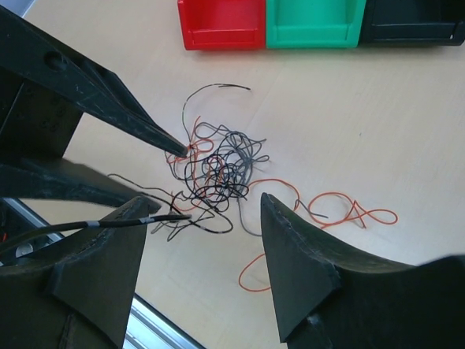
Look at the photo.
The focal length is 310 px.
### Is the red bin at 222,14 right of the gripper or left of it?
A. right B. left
A

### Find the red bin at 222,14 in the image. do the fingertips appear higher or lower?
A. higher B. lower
B

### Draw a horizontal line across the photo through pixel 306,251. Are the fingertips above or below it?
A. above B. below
A

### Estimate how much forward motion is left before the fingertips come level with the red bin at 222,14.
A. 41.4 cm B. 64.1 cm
A

